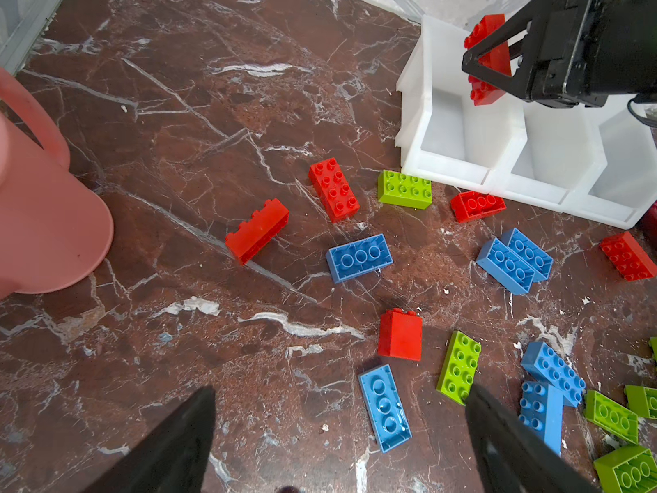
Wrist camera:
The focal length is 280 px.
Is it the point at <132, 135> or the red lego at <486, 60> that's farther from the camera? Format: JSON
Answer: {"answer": "point at <132, 135>"}
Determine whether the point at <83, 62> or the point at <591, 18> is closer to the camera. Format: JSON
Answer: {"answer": "point at <591, 18>"}
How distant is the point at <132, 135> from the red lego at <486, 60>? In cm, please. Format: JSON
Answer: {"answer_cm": 35.9}
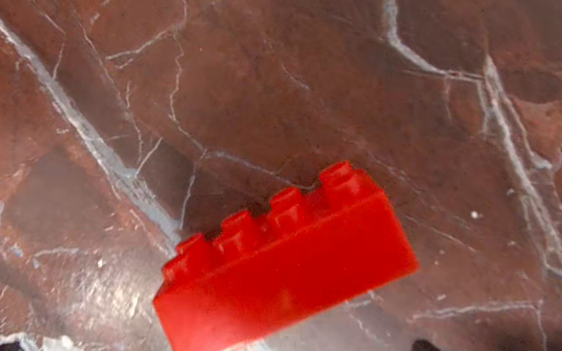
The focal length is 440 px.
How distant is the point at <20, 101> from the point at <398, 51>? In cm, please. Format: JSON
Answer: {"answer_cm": 12.2}
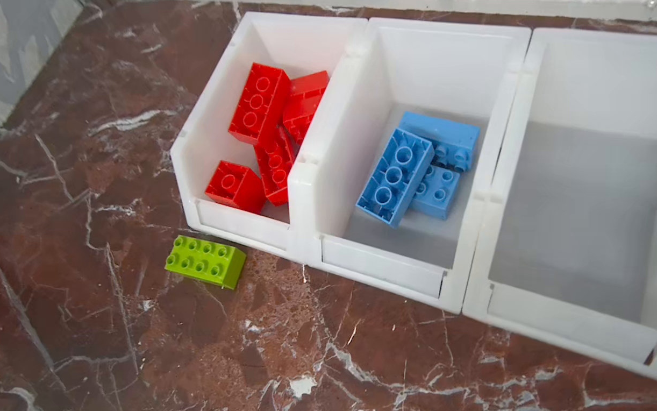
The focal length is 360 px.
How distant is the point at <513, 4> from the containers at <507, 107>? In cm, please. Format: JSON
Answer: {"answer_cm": 22.9}
